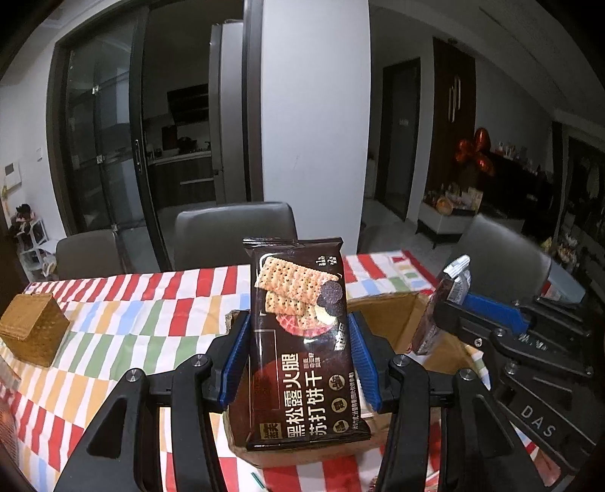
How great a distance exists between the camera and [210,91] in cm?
109.1

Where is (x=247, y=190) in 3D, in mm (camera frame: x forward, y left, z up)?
(1302, 306, 389)

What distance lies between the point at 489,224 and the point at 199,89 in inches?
137.86

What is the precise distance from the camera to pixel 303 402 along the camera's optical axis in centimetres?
9.0

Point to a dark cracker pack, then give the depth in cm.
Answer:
(303, 341), 10.5 cm

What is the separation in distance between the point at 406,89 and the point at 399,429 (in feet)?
10.81

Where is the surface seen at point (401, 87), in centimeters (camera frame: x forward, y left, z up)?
(223.3, -133.4, 222.6)

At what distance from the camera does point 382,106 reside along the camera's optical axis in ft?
8.89

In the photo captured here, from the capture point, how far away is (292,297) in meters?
0.12

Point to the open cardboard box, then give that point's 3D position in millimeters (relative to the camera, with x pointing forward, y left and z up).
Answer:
[401,318], at (285, -137, -82)

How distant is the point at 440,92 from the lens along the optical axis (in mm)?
1595

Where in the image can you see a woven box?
(34,329)

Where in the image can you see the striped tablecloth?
(132, 322)

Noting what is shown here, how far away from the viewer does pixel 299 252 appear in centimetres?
13.0

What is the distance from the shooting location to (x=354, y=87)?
99.6 cm

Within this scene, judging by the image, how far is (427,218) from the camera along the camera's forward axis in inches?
86.20

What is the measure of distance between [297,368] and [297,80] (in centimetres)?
127.9

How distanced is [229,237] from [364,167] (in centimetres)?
96.2

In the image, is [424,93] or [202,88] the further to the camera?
[202,88]

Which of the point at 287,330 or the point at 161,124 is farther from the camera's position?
the point at 161,124

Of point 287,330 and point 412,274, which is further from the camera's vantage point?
point 412,274
